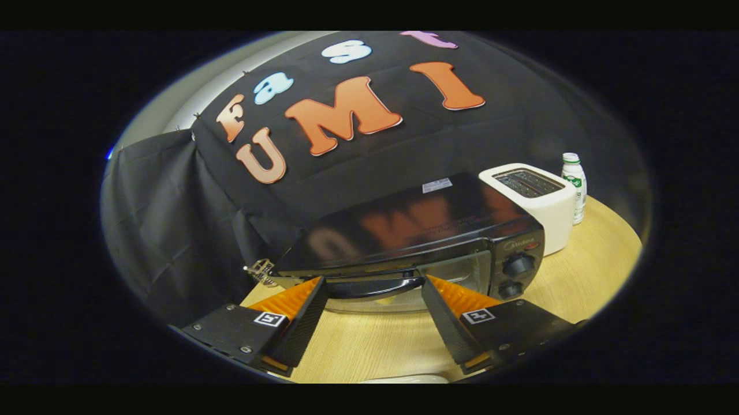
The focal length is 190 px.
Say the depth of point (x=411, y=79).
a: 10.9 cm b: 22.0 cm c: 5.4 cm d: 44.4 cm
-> d
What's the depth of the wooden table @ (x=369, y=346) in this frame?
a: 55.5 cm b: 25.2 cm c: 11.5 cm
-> b
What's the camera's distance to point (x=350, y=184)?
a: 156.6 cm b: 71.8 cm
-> b
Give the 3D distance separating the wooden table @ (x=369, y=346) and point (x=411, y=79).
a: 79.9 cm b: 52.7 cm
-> a
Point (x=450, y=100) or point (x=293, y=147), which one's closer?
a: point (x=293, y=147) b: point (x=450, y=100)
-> b
